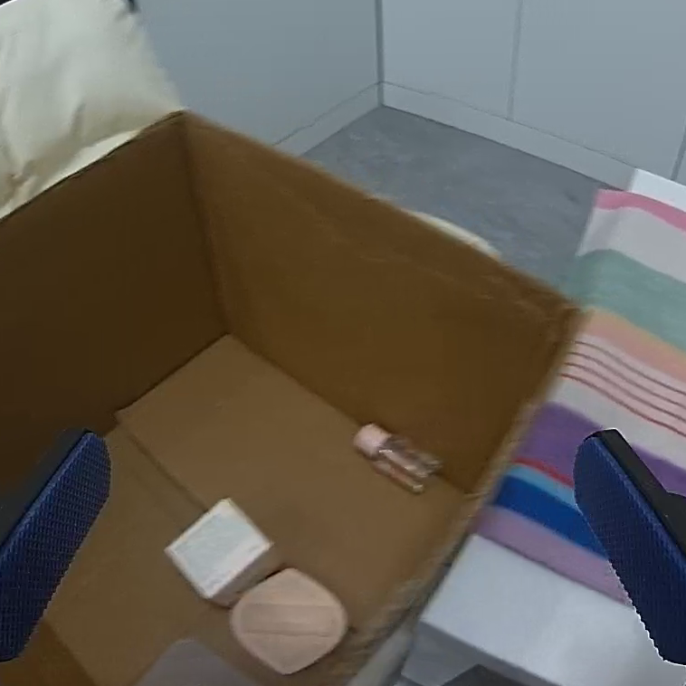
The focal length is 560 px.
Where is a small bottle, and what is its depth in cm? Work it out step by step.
Position in the image: (400, 458)
Edges: (358, 432), (428, 479)
Apparent size = sqrt((428 - 358)**2 + (479 - 432)**2) = 84 px
Physical size ~ 6.0 cm
Depth = focal length * physical size / apparent size = 560 * 6.0 / 84 = 40.0 cm
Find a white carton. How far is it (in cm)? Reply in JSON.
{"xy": [219, 547], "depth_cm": 29.4}
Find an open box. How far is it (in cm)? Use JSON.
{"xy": [199, 243], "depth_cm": 40.6}
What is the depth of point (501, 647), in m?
0.26
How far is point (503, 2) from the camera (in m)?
1.21
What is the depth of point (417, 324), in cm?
30.5
